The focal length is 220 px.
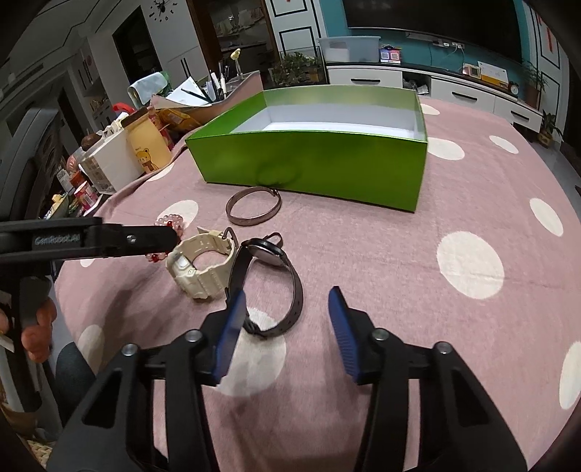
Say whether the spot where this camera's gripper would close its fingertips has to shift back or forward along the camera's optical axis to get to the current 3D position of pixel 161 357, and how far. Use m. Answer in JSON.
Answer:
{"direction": "back", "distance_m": 0.062}

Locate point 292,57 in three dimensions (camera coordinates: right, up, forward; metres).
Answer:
(0.043, 1.551, 1.495)

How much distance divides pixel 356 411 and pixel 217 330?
0.097 m

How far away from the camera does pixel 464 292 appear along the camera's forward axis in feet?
0.415

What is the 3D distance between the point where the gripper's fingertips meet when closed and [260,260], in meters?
0.067

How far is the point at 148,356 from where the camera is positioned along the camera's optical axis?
0.066 metres

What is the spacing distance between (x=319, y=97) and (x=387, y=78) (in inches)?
60.47

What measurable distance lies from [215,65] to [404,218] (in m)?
2.853

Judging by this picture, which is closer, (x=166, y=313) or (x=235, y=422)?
(x=235, y=422)

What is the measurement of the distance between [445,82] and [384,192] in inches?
70.83

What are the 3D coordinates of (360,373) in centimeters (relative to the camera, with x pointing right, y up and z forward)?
(2.5, -4.6, 6.2)

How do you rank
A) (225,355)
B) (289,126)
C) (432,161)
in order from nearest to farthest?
(225,355) → (432,161) → (289,126)

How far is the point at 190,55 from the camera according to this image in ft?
6.038

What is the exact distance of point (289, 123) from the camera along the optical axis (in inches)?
15.00

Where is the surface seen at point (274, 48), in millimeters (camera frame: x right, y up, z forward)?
(-128, 1817, 1594)

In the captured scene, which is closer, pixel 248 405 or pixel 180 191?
pixel 248 405

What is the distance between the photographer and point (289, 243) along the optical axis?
196mm

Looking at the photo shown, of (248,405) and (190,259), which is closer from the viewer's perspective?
(248,405)

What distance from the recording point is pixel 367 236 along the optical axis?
0.600 feet

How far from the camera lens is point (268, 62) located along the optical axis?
2.995m

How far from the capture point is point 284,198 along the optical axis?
23.9 cm

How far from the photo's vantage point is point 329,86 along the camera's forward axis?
30.1 cm

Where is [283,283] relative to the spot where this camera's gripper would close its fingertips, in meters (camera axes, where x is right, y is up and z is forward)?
(-0.004, 0.000, 0.042)

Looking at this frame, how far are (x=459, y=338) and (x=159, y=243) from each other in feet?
0.710

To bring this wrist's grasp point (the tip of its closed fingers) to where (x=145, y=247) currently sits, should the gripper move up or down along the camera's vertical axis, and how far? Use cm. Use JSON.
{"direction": "up", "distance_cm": 2.9}

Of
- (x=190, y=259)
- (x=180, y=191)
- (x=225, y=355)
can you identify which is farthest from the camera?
(x=180, y=191)

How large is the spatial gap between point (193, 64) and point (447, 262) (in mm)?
3047
